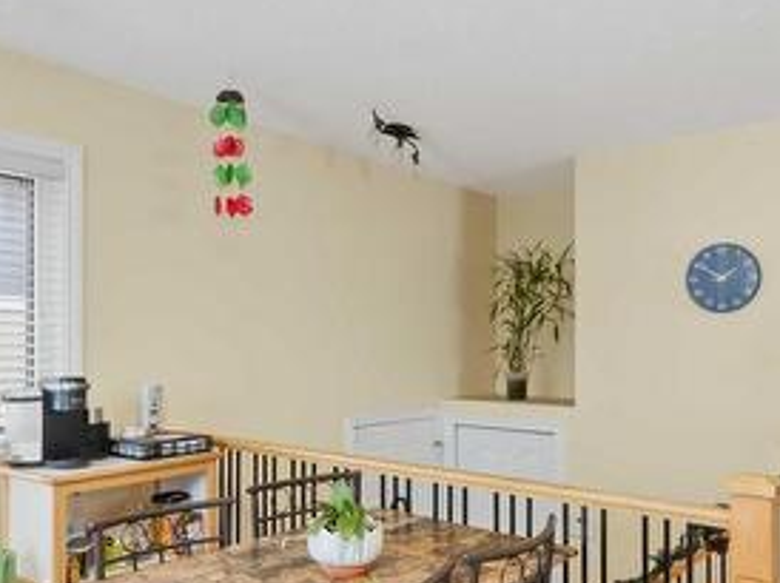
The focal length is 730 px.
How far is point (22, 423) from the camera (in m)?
2.812
